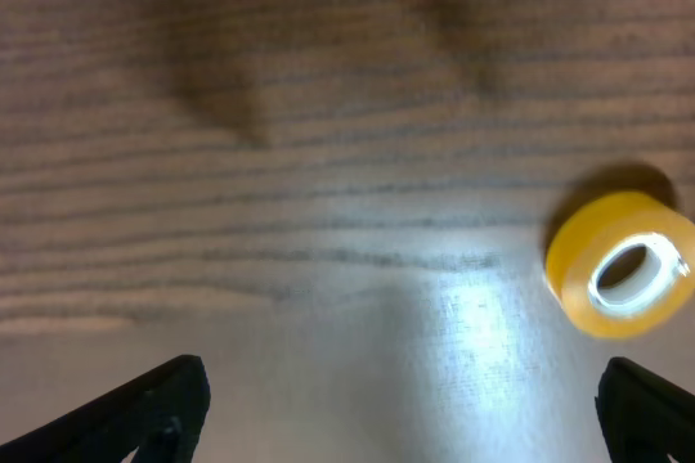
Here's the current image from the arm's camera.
[request] Does the hand's line of travel pass the yellow tape roll @ column 626, row 220 at a distance of 5 cm or less? Answer yes or no.
[reply] No.
[request] how much further does the gripper need to advance to be level with the yellow tape roll @ column 626, row 220
Answer in centimeters. Use a full sentence.
[reply] Moving straight along its axis, the tool tip reaches the level of the yellow tape roll @ column 626, row 220 after 6.5 cm.
